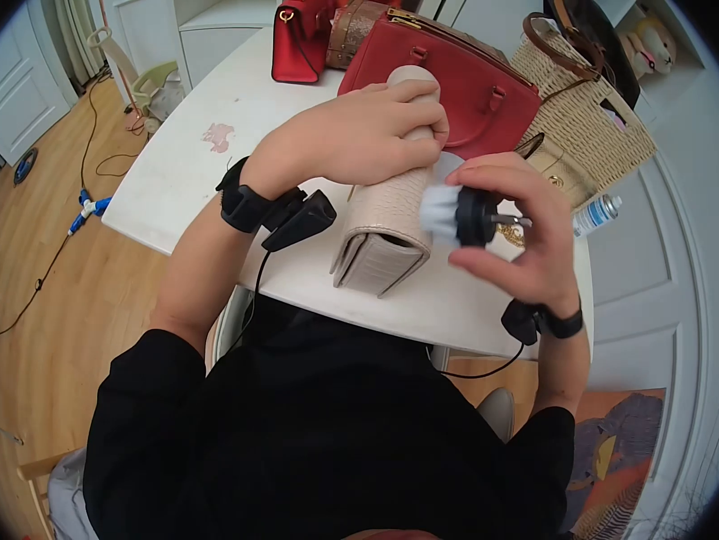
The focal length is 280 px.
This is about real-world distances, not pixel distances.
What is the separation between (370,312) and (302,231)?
139mm

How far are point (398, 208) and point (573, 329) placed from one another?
0.212 metres

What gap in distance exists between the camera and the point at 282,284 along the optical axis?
313 mm

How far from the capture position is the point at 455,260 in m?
0.167

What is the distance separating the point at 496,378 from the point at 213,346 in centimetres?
119.7

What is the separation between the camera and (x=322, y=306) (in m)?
0.316

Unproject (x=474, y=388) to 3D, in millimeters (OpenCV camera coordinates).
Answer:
(545, 549, 1138)

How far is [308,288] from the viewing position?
315 millimetres

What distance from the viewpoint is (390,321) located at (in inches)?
12.88

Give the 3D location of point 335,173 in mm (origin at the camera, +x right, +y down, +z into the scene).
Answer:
(-16, -65, 177)

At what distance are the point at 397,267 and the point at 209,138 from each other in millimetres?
355

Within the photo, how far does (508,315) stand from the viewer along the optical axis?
238 millimetres

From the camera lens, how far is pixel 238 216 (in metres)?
0.185

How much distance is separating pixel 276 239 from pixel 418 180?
0.130 m

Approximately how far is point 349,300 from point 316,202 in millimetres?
139

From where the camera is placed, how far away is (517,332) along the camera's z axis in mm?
242

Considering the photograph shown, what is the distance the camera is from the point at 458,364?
1189mm

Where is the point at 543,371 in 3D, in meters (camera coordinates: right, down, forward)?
(0.263, 0.142, 0.311)
